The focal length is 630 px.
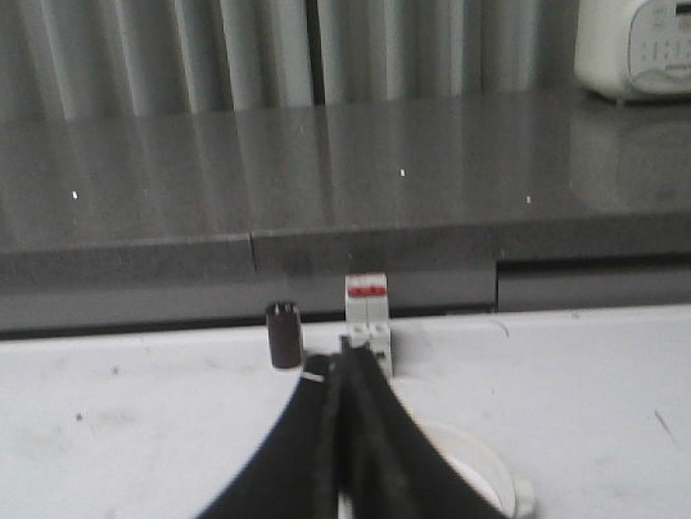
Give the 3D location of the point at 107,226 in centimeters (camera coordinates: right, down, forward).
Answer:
(-23.8, -3.3, 62.8)

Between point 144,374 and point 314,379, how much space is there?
496 mm

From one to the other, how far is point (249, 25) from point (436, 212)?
2.234 ft

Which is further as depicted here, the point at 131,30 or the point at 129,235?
the point at 131,30

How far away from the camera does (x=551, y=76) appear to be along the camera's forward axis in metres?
1.149

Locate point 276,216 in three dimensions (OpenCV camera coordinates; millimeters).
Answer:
(-68, -43, 622)

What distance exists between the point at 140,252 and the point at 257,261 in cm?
10.8

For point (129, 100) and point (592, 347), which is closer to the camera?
point (592, 347)

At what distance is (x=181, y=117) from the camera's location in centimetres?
112.0

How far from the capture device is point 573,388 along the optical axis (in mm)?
503

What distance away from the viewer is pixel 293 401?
9.5 centimetres

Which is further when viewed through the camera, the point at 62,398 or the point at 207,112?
the point at 207,112

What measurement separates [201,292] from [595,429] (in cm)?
35.9

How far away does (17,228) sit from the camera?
64.2 cm

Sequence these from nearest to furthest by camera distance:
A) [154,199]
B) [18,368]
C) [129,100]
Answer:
[18,368]
[154,199]
[129,100]

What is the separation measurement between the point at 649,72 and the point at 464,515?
967 mm

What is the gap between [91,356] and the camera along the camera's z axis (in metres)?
0.593

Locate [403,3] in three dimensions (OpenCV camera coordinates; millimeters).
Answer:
(101, -443, 1079)

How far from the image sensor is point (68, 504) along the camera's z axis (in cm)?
42.6

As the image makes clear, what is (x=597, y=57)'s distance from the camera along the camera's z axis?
3.076ft

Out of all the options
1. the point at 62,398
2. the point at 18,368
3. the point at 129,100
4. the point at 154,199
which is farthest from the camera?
the point at 129,100

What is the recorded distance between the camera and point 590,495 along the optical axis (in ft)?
1.334

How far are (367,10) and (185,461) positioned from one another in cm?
89.0
